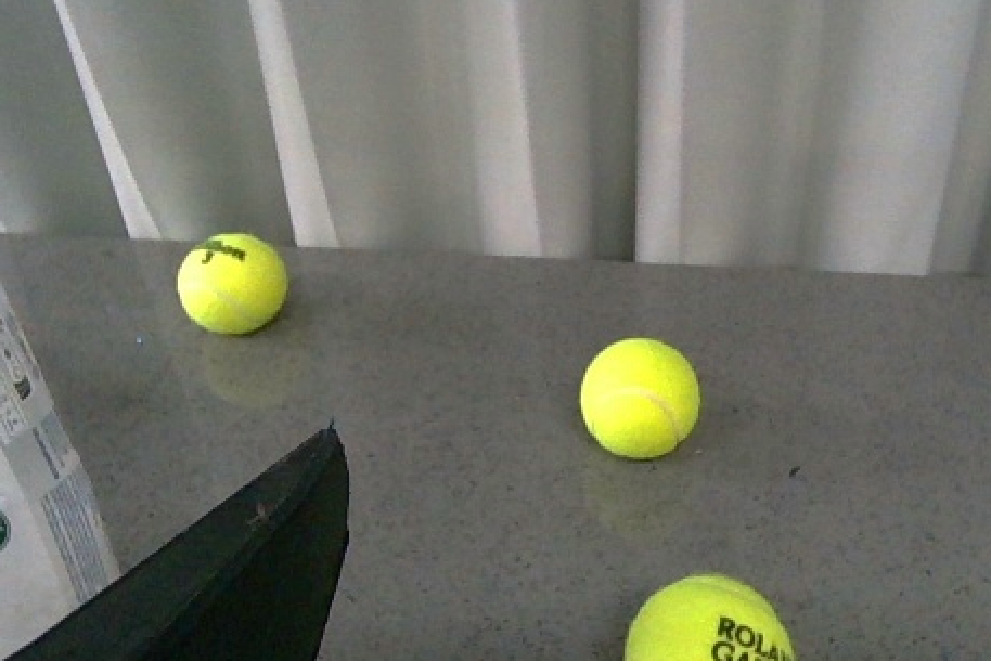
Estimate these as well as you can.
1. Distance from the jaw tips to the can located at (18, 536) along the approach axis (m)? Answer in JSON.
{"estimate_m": 0.126}
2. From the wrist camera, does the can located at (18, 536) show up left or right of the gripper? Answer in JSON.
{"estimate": "left"}
